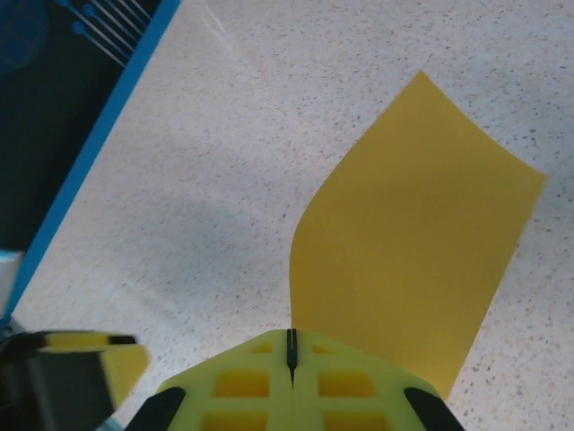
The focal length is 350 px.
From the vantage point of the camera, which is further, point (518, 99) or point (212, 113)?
point (212, 113)

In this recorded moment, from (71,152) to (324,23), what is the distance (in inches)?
19.73

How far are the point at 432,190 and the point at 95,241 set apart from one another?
47.7cm

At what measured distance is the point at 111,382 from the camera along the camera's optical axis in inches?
8.26

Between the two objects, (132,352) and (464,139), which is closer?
(132,352)

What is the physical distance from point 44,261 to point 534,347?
66.1 centimetres

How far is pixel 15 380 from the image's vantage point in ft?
0.62

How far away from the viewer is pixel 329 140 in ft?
1.35

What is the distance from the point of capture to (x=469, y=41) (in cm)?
37.7

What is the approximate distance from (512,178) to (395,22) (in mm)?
242

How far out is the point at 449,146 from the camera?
357mm

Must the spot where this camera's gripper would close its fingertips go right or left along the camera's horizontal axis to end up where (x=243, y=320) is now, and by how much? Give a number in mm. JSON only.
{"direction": "left", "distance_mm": 50}

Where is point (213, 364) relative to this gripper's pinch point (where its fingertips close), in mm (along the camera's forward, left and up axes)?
(-22, 17, 5)

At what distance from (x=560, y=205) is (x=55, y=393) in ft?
1.27

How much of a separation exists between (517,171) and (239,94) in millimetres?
361

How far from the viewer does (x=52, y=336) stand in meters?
0.25

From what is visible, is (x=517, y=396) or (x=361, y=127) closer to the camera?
(x=517, y=396)

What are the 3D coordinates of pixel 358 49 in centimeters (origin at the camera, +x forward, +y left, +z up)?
(43.7, -8.8, 21.2)

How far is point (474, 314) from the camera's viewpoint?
0.995ft

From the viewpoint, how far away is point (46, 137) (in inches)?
23.79

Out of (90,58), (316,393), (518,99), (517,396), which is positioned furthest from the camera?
(90,58)

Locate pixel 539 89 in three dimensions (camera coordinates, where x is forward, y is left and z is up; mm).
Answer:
(330, -239, 123)

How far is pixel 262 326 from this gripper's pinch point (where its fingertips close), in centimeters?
29.0

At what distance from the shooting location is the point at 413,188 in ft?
1.18

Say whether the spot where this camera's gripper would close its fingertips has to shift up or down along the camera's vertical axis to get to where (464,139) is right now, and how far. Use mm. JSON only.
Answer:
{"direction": "up", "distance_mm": 115}

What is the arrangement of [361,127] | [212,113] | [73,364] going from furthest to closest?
[212,113]
[361,127]
[73,364]

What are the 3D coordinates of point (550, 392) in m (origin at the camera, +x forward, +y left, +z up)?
(0.257, -0.194, -0.128)
